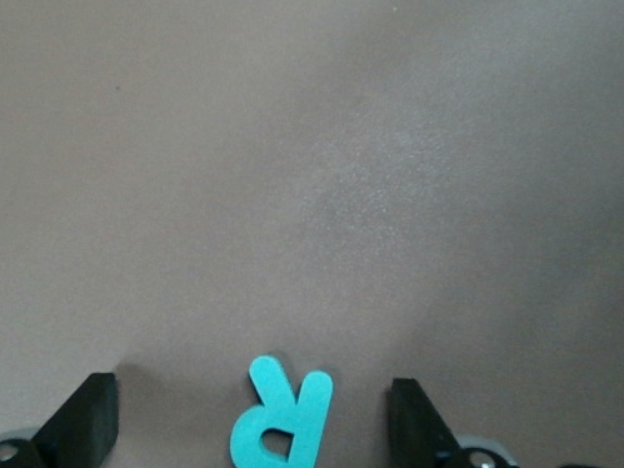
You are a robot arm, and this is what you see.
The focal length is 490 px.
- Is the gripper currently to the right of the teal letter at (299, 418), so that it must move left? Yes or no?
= No
